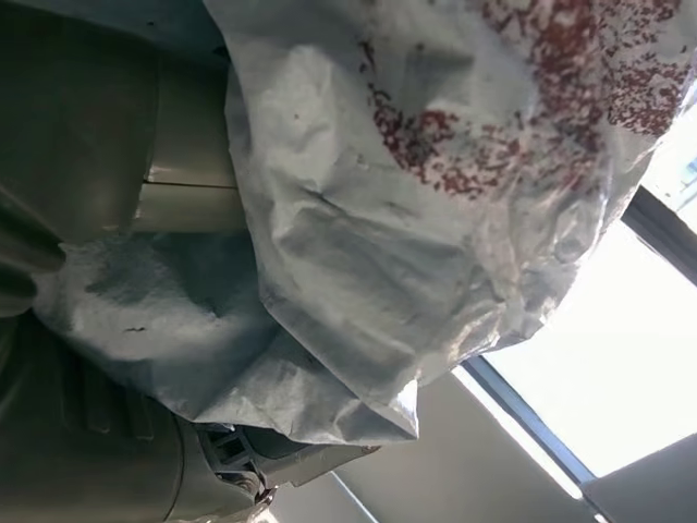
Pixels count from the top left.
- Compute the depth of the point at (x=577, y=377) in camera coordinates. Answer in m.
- 2.60 metres.
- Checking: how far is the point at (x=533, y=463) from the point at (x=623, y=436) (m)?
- 0.51 metres.
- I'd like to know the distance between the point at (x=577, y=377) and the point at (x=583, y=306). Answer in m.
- 0.41 metres.
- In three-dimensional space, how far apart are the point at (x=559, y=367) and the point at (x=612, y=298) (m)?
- 0.50 metres.
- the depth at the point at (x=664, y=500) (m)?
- 2.39 metres.
